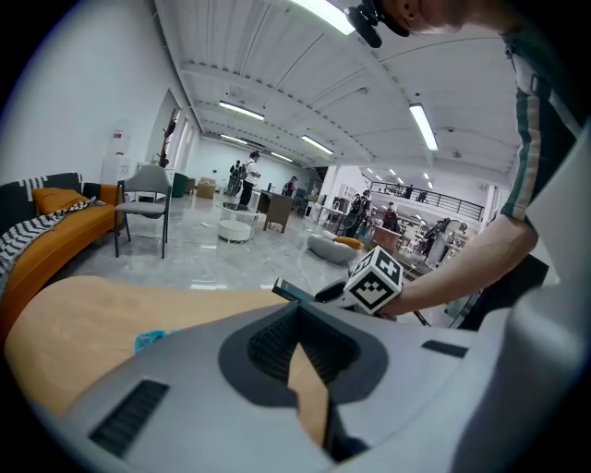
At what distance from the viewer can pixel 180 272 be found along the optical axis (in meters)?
0.935

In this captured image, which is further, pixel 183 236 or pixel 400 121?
pixel 400 121

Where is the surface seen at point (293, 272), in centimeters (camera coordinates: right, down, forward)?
(-3.9, 43.1, 156.7)

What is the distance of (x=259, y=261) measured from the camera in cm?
154.8

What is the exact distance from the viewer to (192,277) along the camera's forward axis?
948 mm

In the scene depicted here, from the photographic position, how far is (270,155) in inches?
233.42

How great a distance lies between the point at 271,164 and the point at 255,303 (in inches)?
265.29

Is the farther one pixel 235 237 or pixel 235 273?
pixel 235 237

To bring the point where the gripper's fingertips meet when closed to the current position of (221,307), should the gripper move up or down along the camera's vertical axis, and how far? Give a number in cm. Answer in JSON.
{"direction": "down", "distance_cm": 15.8}

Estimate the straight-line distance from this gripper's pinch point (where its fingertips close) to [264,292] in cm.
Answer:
41.2

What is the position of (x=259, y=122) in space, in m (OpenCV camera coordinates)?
(-1.195, -3.669, 3.750)

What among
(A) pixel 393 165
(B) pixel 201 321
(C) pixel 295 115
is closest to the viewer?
(B) pixel 201 321

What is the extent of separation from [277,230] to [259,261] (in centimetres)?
157.1

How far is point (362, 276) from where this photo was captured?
0.652ft

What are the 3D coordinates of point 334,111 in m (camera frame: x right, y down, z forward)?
(0.842, -2.729, 2.427)

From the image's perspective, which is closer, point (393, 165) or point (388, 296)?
point (388, 296)

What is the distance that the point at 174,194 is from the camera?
3023mm

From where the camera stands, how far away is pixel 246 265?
139.5 centimetres

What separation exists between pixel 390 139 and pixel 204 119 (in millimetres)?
6232

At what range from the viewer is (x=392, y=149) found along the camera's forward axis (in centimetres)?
300.4

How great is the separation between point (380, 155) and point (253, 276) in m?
4.834

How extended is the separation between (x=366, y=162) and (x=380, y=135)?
5.165 feet

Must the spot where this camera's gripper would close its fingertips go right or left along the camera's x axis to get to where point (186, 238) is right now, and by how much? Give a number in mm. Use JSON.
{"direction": "left", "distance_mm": 1363}

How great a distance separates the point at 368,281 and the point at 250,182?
12.960 ft

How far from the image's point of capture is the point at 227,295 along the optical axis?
401mm

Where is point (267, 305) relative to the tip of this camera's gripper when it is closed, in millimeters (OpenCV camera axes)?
(-103, 177, 309)

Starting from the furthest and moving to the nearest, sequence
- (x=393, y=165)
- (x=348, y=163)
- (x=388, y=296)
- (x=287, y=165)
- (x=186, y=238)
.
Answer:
(x=287, y=165)
(x=348, y=163)
(x=393, y=165)
(x=186, y=238)
(x=388, y=296)
